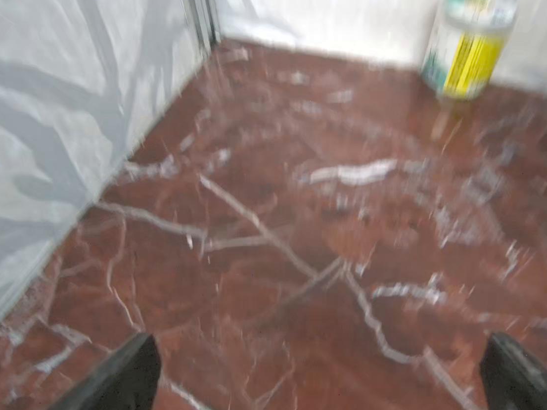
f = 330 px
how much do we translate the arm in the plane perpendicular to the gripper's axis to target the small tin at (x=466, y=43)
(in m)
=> right by 0.159 m / up by 0.032 m
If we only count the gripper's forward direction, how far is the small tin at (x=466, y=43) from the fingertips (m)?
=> 0.312 m
